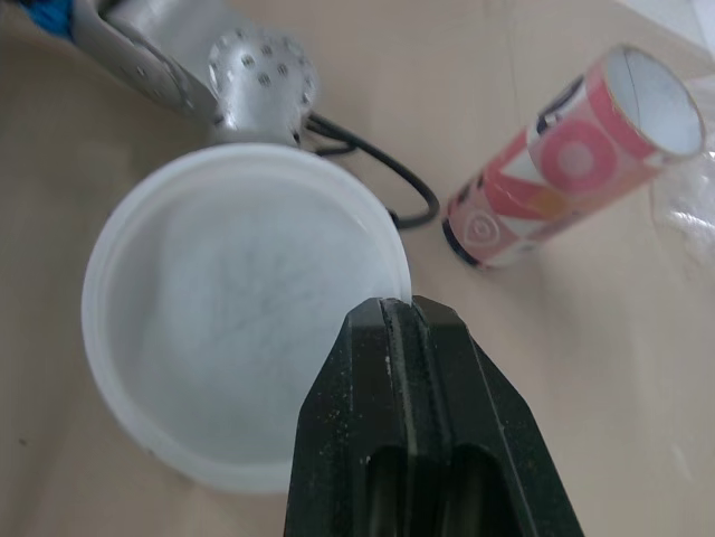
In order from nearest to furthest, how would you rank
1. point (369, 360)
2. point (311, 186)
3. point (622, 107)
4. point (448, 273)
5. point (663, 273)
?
point (369, 360)
point (311, 186)
point (622, 107)
point (448, 273)
point (663, 273)

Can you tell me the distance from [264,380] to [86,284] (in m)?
0.04

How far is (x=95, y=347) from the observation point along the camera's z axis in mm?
93

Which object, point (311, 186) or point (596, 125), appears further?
point (596, 125)

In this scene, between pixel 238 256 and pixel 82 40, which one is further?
pixel 82 40

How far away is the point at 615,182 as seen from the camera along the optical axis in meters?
0.22

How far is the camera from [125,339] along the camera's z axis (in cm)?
9.6

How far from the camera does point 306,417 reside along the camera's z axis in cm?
6.2

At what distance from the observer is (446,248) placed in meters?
0.31

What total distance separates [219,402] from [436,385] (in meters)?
0.06

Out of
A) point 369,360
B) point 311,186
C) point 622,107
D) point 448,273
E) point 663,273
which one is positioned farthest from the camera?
point 663,273

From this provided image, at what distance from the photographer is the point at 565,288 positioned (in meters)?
0.34

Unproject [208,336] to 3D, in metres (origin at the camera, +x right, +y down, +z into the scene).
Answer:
(-0.037, 0.016, 0.107)

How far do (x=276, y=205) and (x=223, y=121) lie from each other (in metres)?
0.12

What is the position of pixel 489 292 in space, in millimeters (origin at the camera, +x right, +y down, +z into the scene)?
(92, 16, 313)

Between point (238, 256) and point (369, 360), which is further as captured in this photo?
point (238, 256)

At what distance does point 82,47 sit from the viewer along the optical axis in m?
0.21

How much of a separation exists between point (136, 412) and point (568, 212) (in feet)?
0.76

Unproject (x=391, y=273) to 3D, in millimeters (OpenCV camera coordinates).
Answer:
(8, 1, 107)

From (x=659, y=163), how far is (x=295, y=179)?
0.18m

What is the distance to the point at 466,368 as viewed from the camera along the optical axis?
0.214 ft

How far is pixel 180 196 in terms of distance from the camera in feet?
0.32

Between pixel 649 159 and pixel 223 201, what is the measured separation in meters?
0.20
